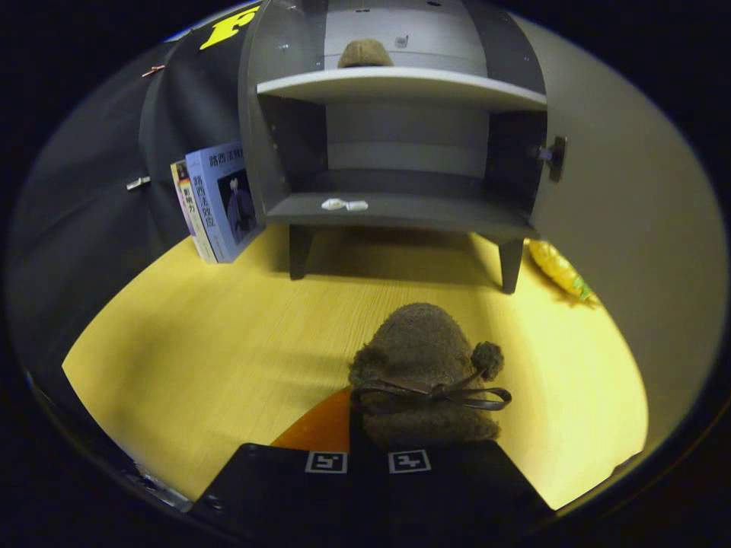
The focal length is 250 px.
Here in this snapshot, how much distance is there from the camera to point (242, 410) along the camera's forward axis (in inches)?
7.51

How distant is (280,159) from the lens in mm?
288

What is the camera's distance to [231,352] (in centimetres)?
25.2

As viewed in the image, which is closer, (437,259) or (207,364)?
(207,364)

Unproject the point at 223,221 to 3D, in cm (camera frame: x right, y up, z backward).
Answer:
(-24.8, 10.7, -37.8)

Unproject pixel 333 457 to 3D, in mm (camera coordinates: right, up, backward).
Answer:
(-12, -71, -62)

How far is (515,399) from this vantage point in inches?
7.37

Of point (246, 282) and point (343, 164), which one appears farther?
point (343, 164)

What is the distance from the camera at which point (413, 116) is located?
38.9 centimetres

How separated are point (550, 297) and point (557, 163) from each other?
0.24 meters

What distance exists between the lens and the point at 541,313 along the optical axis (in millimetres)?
282

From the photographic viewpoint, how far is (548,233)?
21.8 cm

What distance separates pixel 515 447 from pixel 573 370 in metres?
0.14

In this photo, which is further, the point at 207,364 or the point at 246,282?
the point at 246,282

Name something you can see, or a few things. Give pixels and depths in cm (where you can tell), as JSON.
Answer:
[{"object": "grey shoe cabinet", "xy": [403, 209], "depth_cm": 27.6}, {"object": "small white scrap", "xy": [340, 204], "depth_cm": 29.0}, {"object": "brown fuzzy shoe", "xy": [422, 365]}, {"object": "knob", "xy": [553, 156], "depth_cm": 17.6}, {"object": "yellow corn-like toy", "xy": [560, 270], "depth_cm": 30.3}, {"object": "yellow wooden tabletop", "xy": [220, 342], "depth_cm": 26.2}]

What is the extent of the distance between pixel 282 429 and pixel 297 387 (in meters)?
0.05

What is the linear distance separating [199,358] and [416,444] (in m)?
0.28

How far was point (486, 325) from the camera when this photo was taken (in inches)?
10.87
